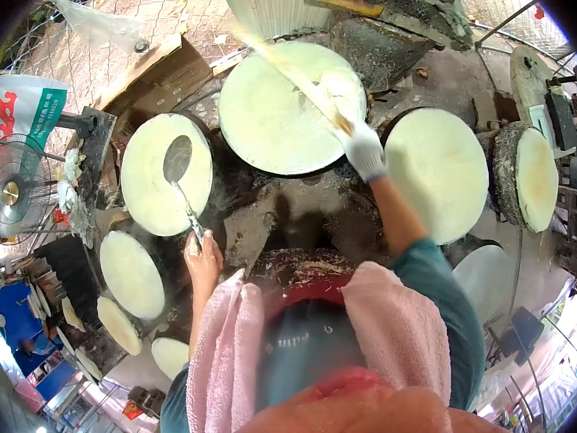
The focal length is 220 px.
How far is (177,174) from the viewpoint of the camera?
398mm

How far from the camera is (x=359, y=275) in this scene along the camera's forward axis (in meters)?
0.27

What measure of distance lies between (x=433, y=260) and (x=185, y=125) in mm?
672

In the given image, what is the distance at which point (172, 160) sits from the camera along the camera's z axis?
0.39 meters

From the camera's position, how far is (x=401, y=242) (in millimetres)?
388

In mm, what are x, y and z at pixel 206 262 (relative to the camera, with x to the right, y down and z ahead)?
(-147, 81, 371)

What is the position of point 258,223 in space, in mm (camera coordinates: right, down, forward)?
(-189, 45, 1393)

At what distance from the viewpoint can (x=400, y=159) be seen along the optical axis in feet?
1.66

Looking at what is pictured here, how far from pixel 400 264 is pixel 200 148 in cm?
55.7

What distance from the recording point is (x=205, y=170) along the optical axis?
572 millimetres

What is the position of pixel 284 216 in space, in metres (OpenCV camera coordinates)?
(-0.026, -0.003, 1.354)

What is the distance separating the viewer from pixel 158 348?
0.75 metres

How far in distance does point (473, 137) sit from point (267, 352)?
0.76 metres

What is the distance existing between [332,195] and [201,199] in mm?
887

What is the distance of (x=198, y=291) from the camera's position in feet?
1.22

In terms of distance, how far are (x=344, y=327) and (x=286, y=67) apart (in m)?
0.59

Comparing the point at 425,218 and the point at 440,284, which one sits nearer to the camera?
the point at 440,284

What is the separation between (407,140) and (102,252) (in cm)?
114.0

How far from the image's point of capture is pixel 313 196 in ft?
4.35
